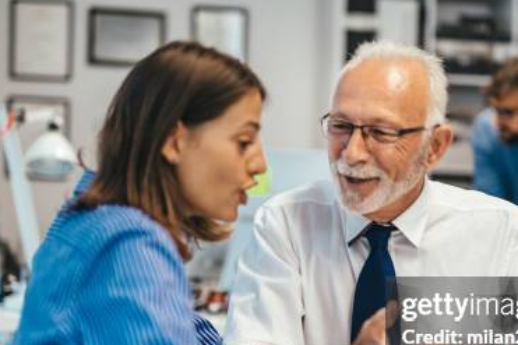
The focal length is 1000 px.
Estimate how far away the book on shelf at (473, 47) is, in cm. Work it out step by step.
Endpoints: (436, 43), (508, 43)
Real span ~ 33.3 cm
Apparent span = 508 - 436 = 72 px
Distance from the camera = focal length * real span / apparent span = 1000 * 33.3 / 72 = 462.5 cm
